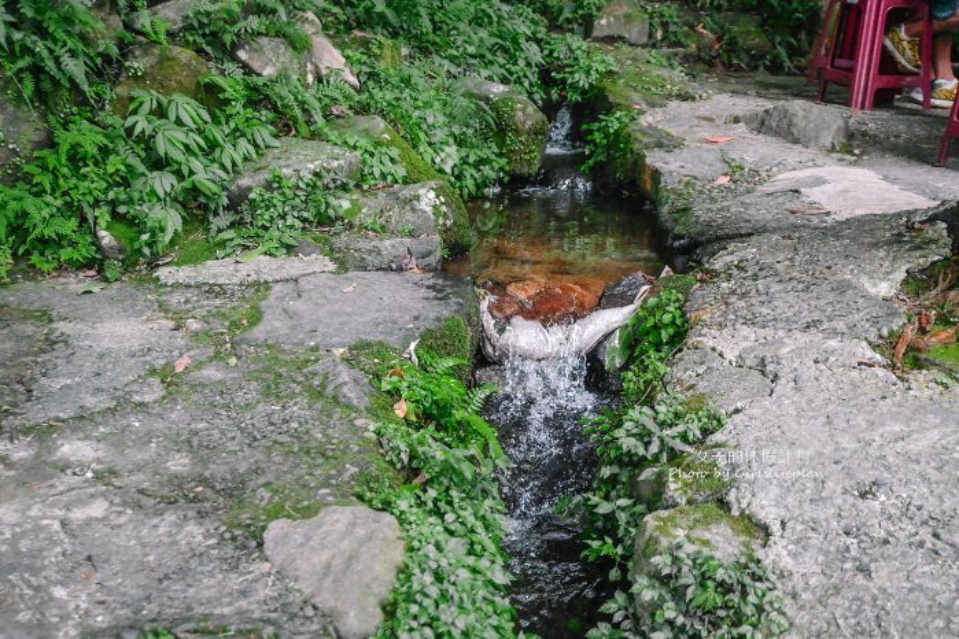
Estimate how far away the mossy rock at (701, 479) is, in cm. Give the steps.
Edges: (663, 482), (731, 482)
Physical size ≈ 28.8 cm
Size in the image = 731 − 663 = 68 px
Focal length ≈ 800 px
Distance = focal length × physical size / size in the image = 800 × 28.8 / 68 = 338.8 cm
